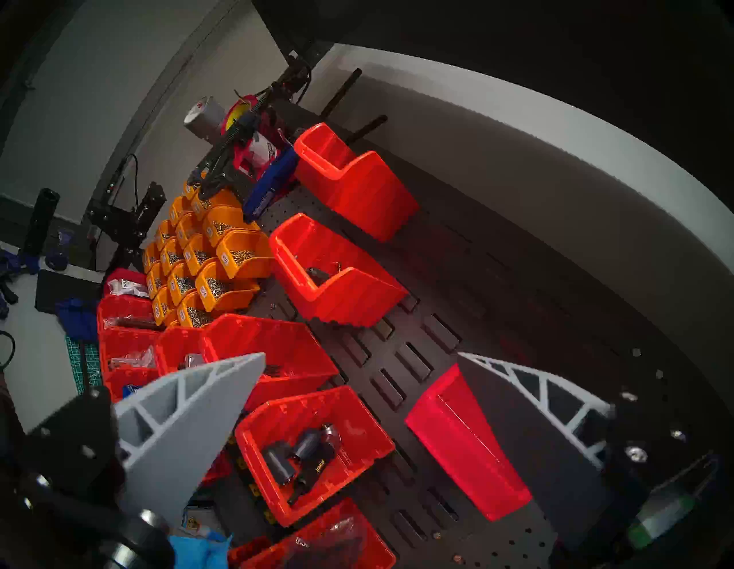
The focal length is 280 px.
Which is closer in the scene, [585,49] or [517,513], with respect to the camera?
[585,49]

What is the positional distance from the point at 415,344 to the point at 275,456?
207 millimetres

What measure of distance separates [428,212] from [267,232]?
335mm

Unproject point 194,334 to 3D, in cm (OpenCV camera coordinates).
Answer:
(-26.3, 8.2, 41.7)

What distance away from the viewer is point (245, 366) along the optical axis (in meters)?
0.09

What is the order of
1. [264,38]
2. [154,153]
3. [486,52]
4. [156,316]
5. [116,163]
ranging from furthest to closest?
[116,163], [154,153], [264,38], [156,316], [486,52]

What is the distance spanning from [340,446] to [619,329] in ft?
1.21

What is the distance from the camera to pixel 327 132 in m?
0.33

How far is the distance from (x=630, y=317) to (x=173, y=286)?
2.472 feet

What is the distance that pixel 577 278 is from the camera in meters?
0.29

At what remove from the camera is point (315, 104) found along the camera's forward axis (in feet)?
2.52

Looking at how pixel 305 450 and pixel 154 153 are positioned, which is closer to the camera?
pixel 305 450

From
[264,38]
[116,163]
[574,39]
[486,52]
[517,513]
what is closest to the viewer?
[574,39]

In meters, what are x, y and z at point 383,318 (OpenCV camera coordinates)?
(0.030, 0.050, 0.386)

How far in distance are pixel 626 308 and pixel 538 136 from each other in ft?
1.13

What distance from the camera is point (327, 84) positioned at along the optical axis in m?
0.77

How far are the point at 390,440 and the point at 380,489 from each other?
0.228 ft

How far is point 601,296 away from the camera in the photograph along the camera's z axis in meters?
0.27

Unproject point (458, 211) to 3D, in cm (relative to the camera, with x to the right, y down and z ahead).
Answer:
(13.2, -9.7, 37.4)

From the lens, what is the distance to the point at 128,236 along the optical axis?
57.9cm

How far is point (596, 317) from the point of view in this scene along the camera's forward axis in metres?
0.27

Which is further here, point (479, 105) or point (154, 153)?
point (154, 153)

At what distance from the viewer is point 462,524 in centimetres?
27.6
